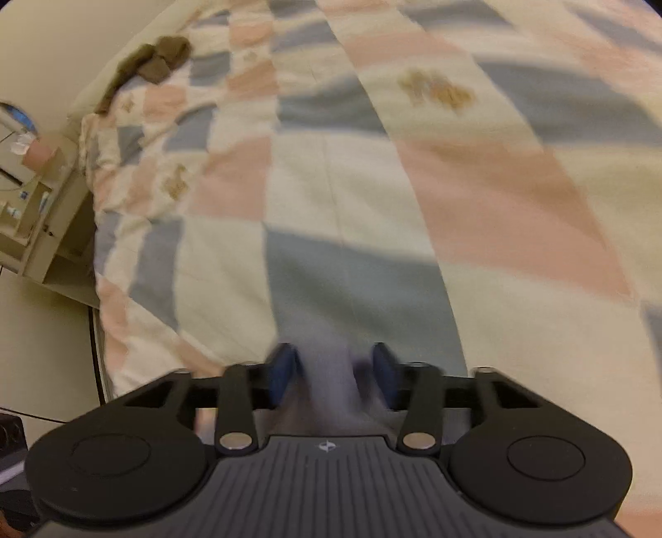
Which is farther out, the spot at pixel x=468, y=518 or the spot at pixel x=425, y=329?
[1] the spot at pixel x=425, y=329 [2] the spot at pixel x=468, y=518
[1] the spot at pixel x=425, y=329
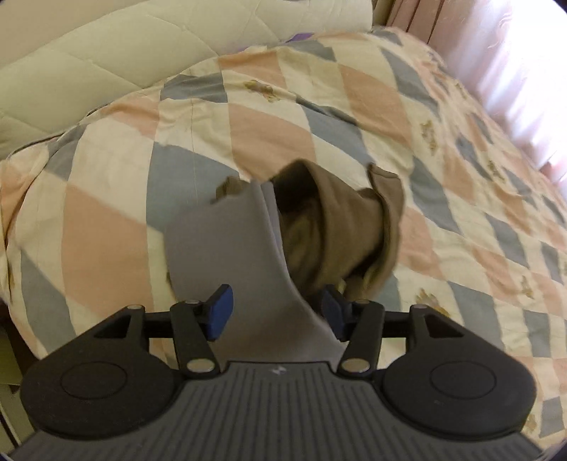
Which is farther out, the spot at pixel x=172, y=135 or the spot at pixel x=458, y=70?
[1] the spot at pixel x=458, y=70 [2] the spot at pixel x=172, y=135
[1] the spot at pixel x=458, y=70
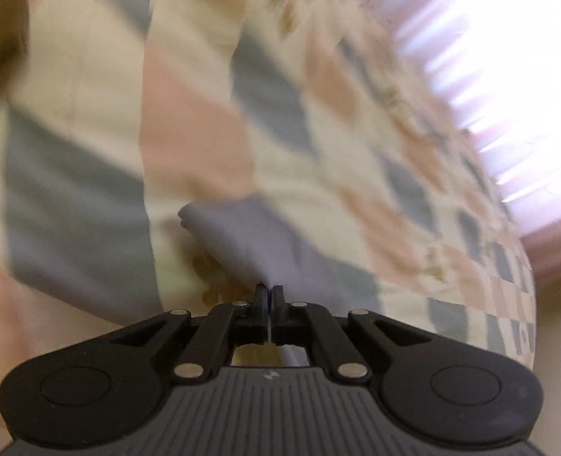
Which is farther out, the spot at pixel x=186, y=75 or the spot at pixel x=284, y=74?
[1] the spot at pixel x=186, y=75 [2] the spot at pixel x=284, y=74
[2] the spot at pixel x=284, y=74
